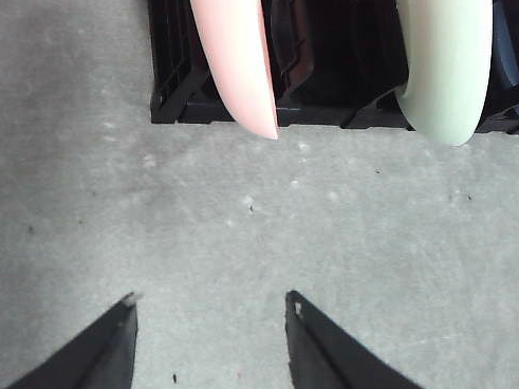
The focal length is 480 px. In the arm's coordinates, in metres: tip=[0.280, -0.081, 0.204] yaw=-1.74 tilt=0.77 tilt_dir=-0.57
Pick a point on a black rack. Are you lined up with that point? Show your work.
Black rack: at (337, 55)
Where the gripper would land if lowered vertically: (104, 339)
Gap right in the image ≈ 0.162 m
Gap up in the image ≈ 0.217 m
Image right, in the arm's axes = (cos(yaw), sin(yaw)) = (cos(-1.74), sin(-1.74)) = (-0.168, -0.986)
Image up, in the arm's axes = (-sin(yaw), cos(yaw)) = (0.986, -0.168)
Move = gap right × image right + gap up × image up = 0.162 × (-0.168, -0.986) + 0.217 × (0.986, -0.168) = (0.187, -0.196) m
New position = tip + move = (0.280, -0.081) + (0.187, -0.196) = (0.467, -0.277) m
Distance to move = √(0.187² + (-0.196)²) = 0.271 m
Lined up (within 0.02 m)? 0.271 ≥ 0.02, so no
